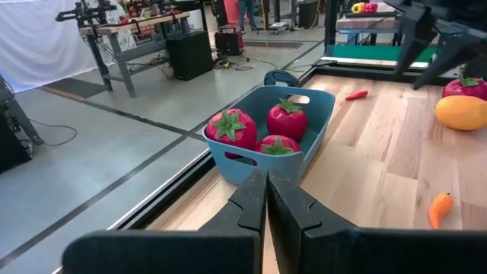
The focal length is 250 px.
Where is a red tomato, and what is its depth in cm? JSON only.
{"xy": [286, 116], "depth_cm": 39.7}
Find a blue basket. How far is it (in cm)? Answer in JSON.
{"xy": [291, 164], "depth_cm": 28.3}
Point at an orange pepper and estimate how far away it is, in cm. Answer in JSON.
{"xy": [442, 205], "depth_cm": 28.0}
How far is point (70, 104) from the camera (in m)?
3.38
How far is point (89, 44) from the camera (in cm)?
354.4
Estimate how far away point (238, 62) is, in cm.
431.9
